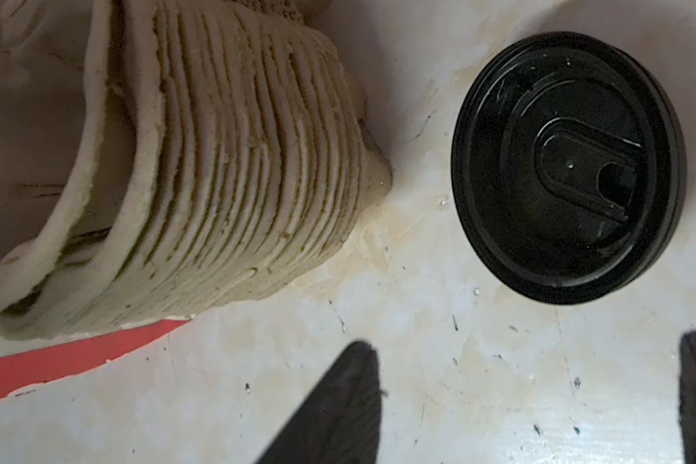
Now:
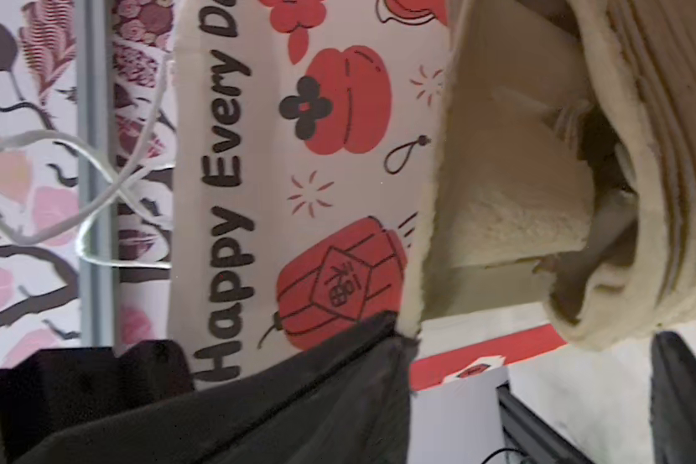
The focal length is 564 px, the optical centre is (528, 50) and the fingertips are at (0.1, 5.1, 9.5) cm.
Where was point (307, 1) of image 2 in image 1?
out of view
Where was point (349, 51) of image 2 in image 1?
out of view
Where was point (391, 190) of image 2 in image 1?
out of view
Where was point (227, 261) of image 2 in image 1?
out of view
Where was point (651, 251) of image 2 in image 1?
[131, 214]
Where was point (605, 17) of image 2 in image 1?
[151, 21]
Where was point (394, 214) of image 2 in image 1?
out of view
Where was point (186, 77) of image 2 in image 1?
out of view
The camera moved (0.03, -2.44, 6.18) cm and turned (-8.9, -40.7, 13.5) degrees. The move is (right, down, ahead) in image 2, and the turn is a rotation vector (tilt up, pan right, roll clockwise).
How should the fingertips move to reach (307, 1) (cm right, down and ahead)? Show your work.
Match in image 1: out of view, so can't triangulate
Estimated depth ≈ 31.0 cm
Right of the camera ≈ -12.1 cm
Down from the camera ≈ -2.5 cm
Offset = (right, down, depth) - fingertips = (-12.1, -2.5, 31.0) - (0.1, 5.1, 9.5) = (-12.2, -7.6, 21.5) cm
Between the fingers? no
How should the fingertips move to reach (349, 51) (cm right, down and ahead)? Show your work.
Match in image 1: out of view, so can't triangulate
Estimated depth ≈ 30.5 cm
Right of the camera = (x - centre x) × depth / focal length = (349 - 528) × 30.5 / 564 = -9.7 cm
Down from the camera = (y - centre y) × depth / focal length = (51 - 50) × 30.5 / 564 = 0.1 cm
Offset = (right, down, depth) - fingertips = (-9.7, 0.1, 30.5) - (0.1, 5.1, 9.5) = (-9.8, -5.0, 21.0) cm
Between the fingers? no
